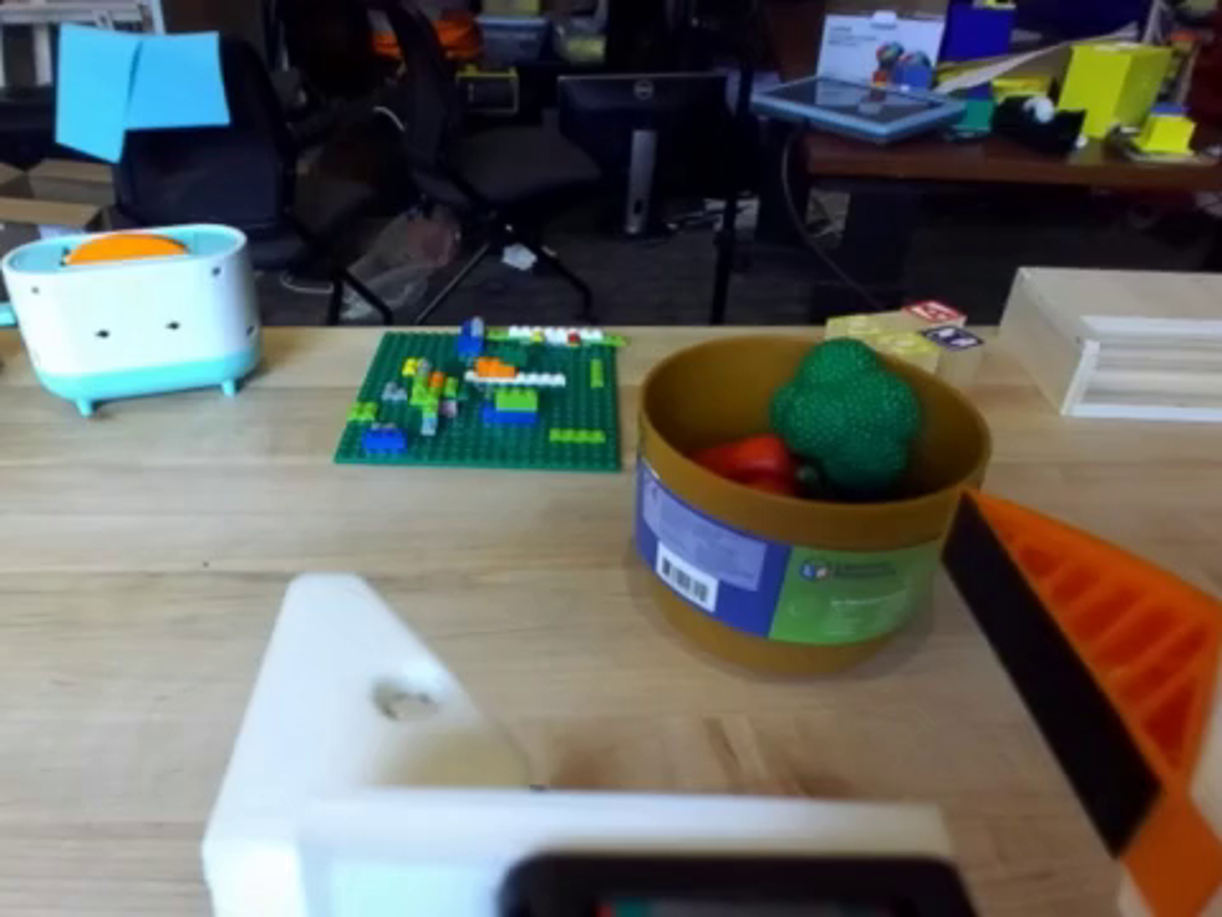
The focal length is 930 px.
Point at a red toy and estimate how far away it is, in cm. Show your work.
Location: (749, 459)
Endpoints: (711, 448), (795, 469)
Span in pixels = √((795 − 711)² + (469 − 448)²) = 87 px
Actual span ≈ 3.9 cm
Depth = focal length × actual span ÷ span in pixels = 930 × 3.9 ÷ 87 = 41.7 cm
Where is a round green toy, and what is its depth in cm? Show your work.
Location: (851, 406)
Endpoints: (798, 364), (906, 472)
Span in pixels = √((906 − 798)² + (472 − 364)²) = 153 px
Actual span ≈ 6.5 cm
Depth = focal length × actual span ÷ span in pixels = 930 × 6.5 ÷ 153 = 39.5 cm
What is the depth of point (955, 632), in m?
0.411
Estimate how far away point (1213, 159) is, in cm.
134.2
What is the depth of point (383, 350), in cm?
62.8
